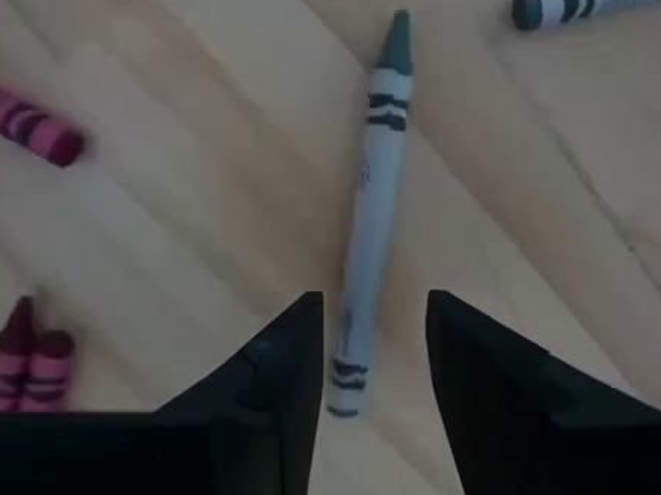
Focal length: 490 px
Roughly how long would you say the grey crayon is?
~9.5 cm
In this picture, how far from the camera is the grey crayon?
~10.9 cm
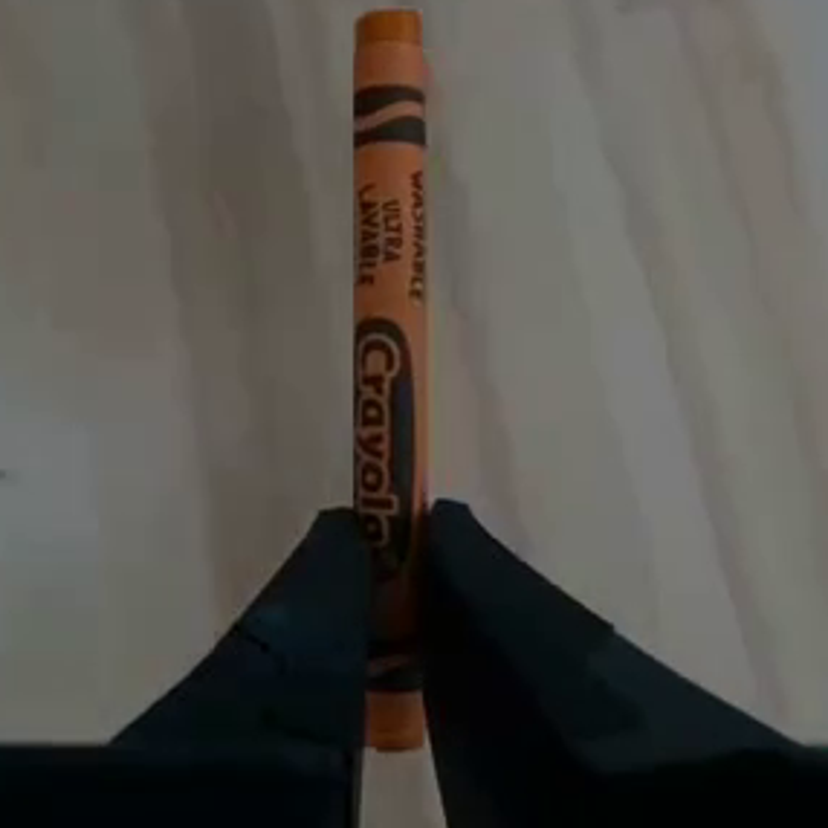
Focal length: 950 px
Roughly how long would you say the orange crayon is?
~8.0 cm
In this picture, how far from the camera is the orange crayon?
~10.3 cm
